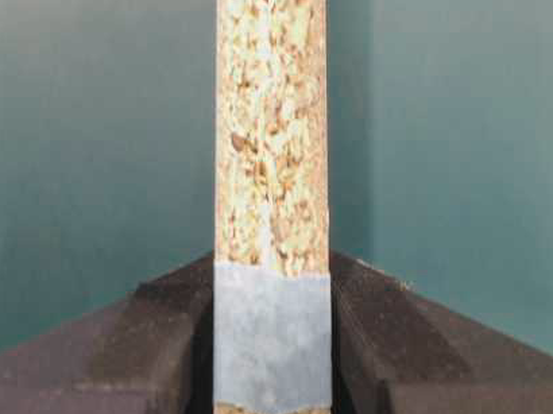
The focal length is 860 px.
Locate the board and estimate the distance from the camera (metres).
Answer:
[271,101], 0.125 metres

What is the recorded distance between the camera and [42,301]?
16.4 cm

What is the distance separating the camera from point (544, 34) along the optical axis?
0.184 meters

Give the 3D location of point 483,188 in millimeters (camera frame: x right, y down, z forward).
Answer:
(42, -4, 176)

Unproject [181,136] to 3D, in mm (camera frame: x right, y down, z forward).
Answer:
(-19, -14, 173)

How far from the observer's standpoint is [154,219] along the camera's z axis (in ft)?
0.555

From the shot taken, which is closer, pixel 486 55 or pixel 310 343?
pixel 310 343

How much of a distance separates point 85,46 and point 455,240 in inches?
3.36

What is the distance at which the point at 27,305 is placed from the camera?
16.4cm

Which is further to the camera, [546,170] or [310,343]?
[546,170]

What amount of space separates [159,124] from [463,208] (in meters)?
0.063

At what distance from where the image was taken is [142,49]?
0.178 metres

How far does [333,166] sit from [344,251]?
0.68 inches

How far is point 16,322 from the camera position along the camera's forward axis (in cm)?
16.3

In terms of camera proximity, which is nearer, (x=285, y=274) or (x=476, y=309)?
(x=285, y=274)

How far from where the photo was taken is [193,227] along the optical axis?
16.9 centimetres

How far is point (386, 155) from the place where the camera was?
17.5cm

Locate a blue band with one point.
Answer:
(271, 336)

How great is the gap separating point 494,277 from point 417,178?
0.025m
